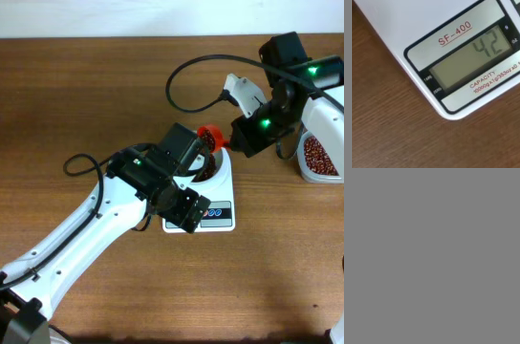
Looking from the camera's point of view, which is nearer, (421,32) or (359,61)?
(421,32)

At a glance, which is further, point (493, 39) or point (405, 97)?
point (405, 97)

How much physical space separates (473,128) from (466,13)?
0.292 feet

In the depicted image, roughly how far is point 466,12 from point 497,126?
91mm

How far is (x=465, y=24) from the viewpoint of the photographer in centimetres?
18.5

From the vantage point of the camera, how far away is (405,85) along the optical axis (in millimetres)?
222

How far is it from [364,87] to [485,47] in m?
0.092

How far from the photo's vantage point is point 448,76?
0.198 metres

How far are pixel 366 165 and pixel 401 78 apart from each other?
0.074m

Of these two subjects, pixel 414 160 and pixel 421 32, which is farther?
pixel 414 160

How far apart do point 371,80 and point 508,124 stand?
105 millimetres

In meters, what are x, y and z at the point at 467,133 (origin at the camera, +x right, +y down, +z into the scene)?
(0.024, 0.037, 0.229)

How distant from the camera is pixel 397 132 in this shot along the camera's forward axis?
0.233 metres

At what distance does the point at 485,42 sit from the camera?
7.46 inches

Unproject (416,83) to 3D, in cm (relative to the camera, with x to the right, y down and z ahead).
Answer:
(-1.2, -0.1, 20.0)

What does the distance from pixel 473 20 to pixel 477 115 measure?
0.074 metres

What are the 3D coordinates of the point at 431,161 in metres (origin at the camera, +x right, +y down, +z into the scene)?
(-0.002, 0.059, 0.238)

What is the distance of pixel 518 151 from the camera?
0.231 m

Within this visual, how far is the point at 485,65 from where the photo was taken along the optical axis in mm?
195

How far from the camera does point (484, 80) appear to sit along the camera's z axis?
0.199 meters

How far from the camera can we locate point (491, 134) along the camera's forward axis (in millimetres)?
228
